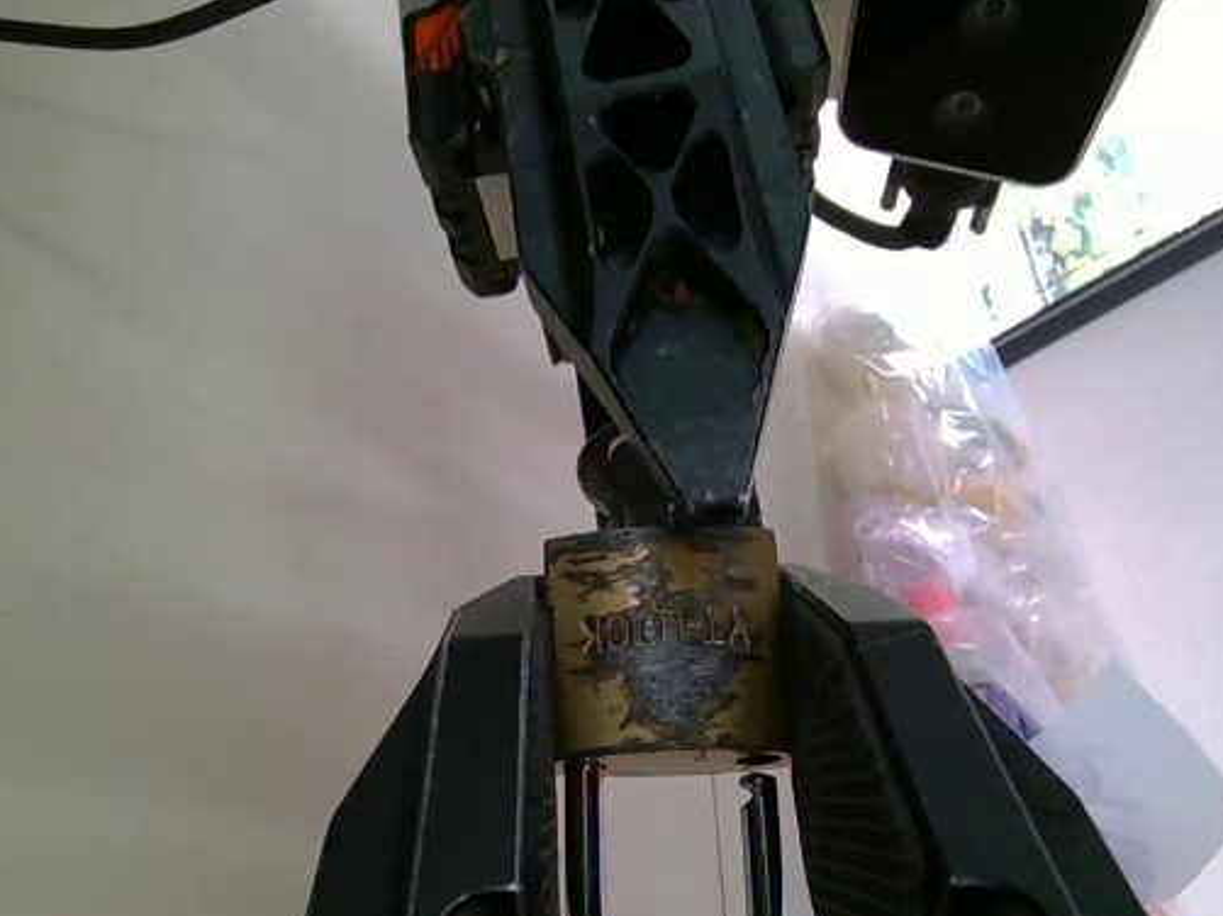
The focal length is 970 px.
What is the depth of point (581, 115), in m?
0.095
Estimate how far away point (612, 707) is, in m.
0.092
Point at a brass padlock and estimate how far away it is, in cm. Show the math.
Pixel: (666, 641)
Endpoints: (662, 529), (662, 751)
Apparent span = 751 - 529 = 222 px
True span: about 2.2 cm
Depth = focal length * true span / apparent span = 970 * 2.2 / 222 = 9.6 cm
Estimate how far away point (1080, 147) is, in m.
0.149
